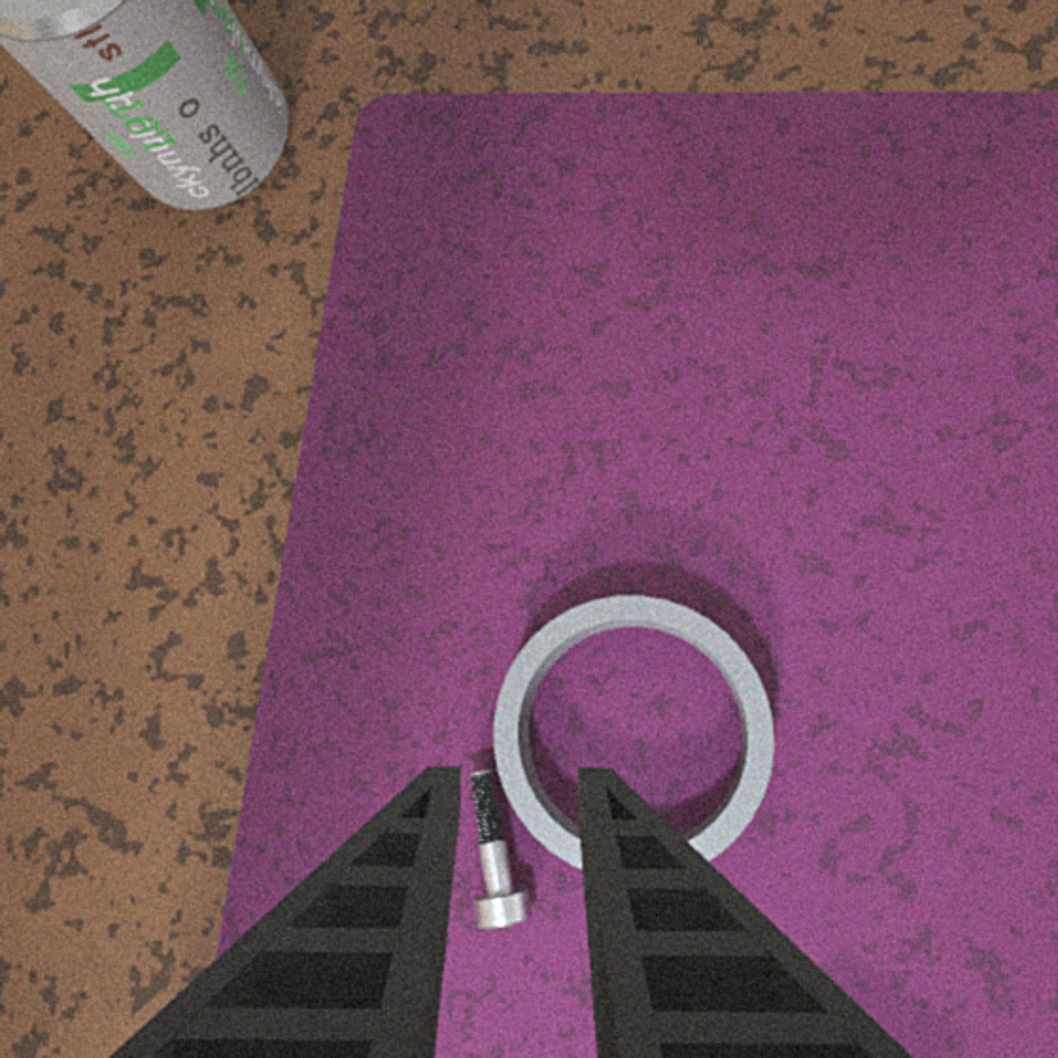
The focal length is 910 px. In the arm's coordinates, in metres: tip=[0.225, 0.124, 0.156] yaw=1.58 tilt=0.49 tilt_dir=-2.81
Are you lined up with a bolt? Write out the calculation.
Bolt: pixel (495, 862)
Going straight down, the gripper lands at: (622, 742)
Offset right in the picture ~ -0.042 m
Offset up in the picture ~ -0.040 m
Picture right, in the arm's axes = (cos(yaw), sin(yaw)) = (cos(1.58), sin(1.58)) = (-0.009, 1.000)
Picture up, in the arm's axes = (-sin(yaw), cos(yaw)) = (-1.000, -0.009)
Move = offset right * picture right + offset up * picture up = -0.042 * (-0.009, 1.000) + (-0.040) * (-1.000, -0.009) = (0.040, -0.042) m
Target = tip + move = (0.225, 0.124) + (0.040, -0.042) = (0.265, 0.082) m
Length of the move = sqrt(0.040**2 + (-0.042)**2) = 0.058 m
Lined up (within 0.02 m)? 0.058 >= 0.02, so no
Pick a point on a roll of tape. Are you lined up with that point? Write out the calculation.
Roll of tape: pixel (613, 618)
Going straight down, the gripper lands at: (622, 742)
Offset right in the picture ~ -0.002 m
Offset up in the picture ~ 0.042 m
Picture right, in the arm's axes = (cos(yaw), sin(yaw)) = (cos(1.58), sin(1.58)) = (-0.009, 1.000)
Picture up, in the arm's axes = (-sin(yaw), cos(yaw)) = (-1.000, -0.009)
Move = offset right * picture right + offset up * picture up = -0.002 * (-0.009, 1.000) + 0.042 * (-1.000, -0.009) = (-0.042, -0.002) m
Target = tip + move = (0.225, 0.124) + (-0.042, -0.002) = (0.183, 0.122) m
Length of the move = sqrt((-0.042)**2 + (-0.002)**2) = 0.042 m
Lined up (within 0.02 m)? 0.042 >= 0.02, so no
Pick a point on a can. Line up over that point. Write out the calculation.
Can: pixel (159, 89)
Going straight down, the gripper lands at: (622, 742)
Offset right in the picture ~ -0.160 m
Offset up in the picture ~ 0.226 m
Picture right, in the arm's axes = (cos(yaw), sin(yaw)) = (cos(1.58), sin(1.58)) = (-0.009, 1.000)
Picture up, in the arm's axes = (-sin(yaw), cos(yaw)) = (-1.000, -0.009)
Move = offset right * picture right + offset up * picture up = -0.160 * (-0.009, 1.000) + 0.226 * (-1.000, -0.009) = (-0.225, -0.162) m
Target = tip + move = (0.225, 0.124) + (-0.225, -0.162) = (0.000, -0.038) m
Length of the move = sqrt((-0.225)**2 + (-0.162)**2) = 0.277 m
Lined up to begin with (within 0.02 m)? 0.277 >= 0.02, so no
